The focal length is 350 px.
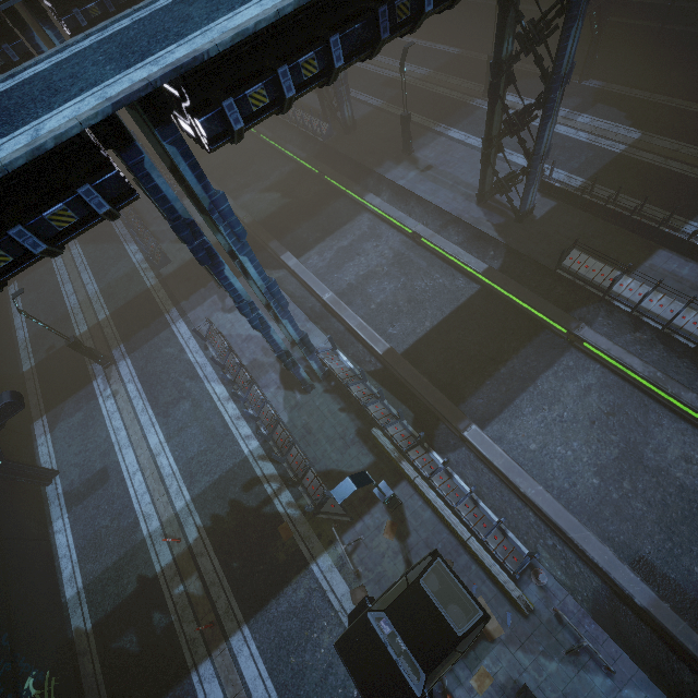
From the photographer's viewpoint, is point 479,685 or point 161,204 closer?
point 161,204

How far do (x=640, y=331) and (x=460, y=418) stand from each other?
8.32 metres

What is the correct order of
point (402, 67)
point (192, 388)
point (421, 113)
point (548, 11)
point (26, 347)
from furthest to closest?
point (421, 113), point (26, 347), point (402, 67), point (192, 388), point (548, 11)

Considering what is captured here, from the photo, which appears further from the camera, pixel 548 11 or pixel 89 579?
pixel 89 579

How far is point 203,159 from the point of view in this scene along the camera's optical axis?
102 feet

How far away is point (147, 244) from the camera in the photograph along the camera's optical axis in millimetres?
23641

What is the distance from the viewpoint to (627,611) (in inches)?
428

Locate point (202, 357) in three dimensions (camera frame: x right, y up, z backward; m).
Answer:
(-7.69, -0.43, -18.30)

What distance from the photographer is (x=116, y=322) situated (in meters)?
21.1

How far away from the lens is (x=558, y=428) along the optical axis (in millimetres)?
13945

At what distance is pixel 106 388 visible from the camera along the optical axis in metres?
18.7

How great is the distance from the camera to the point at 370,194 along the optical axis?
886 inches

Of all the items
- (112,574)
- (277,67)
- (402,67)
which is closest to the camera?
(277,67)

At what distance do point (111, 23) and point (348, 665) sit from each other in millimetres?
17083

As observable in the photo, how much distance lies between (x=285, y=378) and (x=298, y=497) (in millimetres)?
5359

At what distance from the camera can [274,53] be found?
6.74 metres

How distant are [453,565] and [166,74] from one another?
569 inches

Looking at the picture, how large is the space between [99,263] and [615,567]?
31967mm

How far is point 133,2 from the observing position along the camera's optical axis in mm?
15758

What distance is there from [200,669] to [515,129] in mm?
23741

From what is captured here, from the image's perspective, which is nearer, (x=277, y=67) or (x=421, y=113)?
(x=277, y=67)

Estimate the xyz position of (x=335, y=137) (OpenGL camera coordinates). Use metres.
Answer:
(-1.02, 15.77, -26.08)

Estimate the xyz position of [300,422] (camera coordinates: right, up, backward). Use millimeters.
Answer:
(-2123, -3220, -15266)
